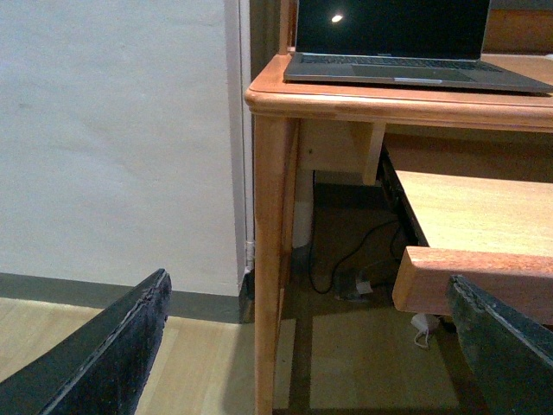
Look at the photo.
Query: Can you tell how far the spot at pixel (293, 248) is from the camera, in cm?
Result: Approximately 111.5 centimeters.
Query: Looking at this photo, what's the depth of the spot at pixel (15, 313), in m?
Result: Approximately 0.966 meters.
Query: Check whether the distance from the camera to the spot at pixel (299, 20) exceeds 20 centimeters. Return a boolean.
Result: True
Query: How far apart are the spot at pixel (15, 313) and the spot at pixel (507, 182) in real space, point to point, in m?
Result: Approximately 1.197 meters.
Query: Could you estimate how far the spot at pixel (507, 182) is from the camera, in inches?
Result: Approximately 14.3 inches.
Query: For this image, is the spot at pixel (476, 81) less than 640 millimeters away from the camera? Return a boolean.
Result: True
